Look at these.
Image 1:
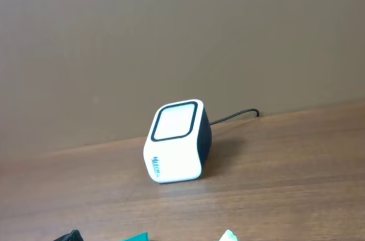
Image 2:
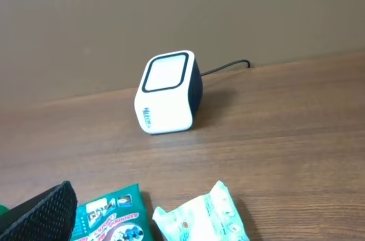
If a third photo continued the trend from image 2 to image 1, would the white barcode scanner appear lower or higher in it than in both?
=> lower
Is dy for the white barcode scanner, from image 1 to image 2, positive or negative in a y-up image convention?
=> positive
